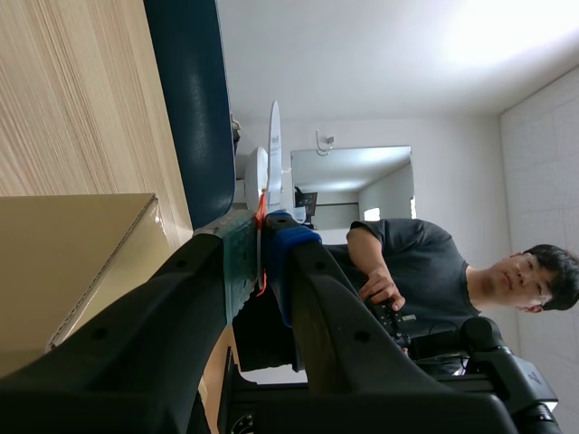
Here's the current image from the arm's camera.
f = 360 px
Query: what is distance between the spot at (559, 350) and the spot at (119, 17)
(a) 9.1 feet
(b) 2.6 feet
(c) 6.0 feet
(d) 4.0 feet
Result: a
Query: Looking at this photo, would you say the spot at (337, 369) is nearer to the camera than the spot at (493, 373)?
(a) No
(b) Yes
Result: b
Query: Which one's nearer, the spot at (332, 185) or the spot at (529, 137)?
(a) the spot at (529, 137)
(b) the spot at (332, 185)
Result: a
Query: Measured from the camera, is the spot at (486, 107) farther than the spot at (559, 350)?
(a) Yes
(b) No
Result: a
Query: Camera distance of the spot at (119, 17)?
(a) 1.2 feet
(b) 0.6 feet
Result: a
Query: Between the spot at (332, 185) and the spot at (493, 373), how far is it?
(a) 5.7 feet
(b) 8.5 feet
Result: b
